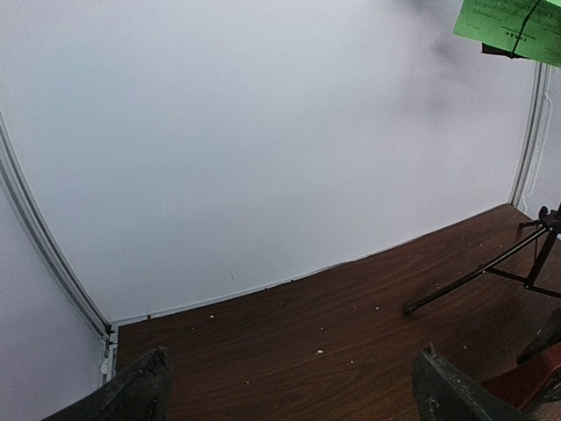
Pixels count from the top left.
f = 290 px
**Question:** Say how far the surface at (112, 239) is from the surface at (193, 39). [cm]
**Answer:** About 34.5cm, straight-line.

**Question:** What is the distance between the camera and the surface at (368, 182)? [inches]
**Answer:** Estimated at 21.7in.

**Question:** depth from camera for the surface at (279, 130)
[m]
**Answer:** The camera is 0.448m from the surface at (279, 130).

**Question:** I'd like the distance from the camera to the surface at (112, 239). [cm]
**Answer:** Approximately 44.2cm.

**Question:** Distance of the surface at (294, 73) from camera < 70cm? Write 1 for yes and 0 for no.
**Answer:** 1

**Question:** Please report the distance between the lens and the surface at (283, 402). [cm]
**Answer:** The surface at (283, 402) sits about 37.7cm away.

